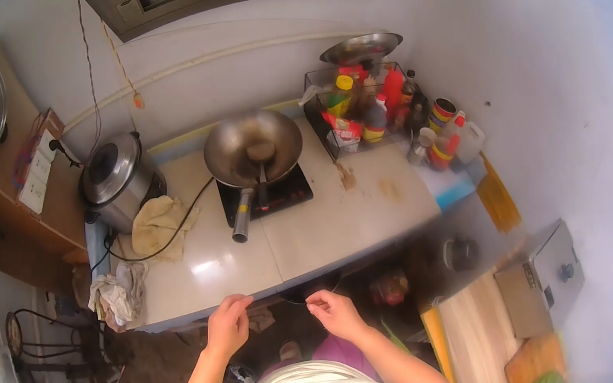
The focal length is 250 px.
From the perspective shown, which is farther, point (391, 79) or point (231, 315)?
point (391, 79)

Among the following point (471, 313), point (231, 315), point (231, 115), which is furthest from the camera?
point (231, 115)

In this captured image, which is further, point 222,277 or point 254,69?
point 254,69

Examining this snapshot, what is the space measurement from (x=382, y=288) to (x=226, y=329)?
2.756 ft

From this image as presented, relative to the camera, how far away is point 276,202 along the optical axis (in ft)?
2.417

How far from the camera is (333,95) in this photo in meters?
0.789

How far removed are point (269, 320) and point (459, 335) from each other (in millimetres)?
953

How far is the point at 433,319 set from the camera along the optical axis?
1.763ft

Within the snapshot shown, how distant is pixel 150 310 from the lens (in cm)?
58.3

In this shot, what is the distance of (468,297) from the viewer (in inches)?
21.75

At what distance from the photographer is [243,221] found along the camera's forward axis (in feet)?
1.844

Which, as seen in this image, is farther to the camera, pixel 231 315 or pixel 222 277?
pixel 222 277

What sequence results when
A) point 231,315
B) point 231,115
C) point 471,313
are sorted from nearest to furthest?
1. point 231,315
2. point 471,313
3. point 231,115

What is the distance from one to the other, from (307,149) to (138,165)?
0.584 m

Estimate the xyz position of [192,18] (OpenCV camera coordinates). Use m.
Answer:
(-0.380, -0.599, 0.621)

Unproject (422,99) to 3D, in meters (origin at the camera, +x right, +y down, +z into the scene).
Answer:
(0.482, -0.390, 0.903)

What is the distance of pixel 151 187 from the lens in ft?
2.169

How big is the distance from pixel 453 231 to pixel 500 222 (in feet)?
0.728

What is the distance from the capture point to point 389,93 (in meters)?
0.851

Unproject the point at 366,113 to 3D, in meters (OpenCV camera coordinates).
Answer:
(0.214, -0.282, 0.840)

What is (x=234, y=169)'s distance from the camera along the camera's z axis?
0.803 meters

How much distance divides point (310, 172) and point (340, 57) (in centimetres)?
44.6

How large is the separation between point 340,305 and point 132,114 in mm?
948
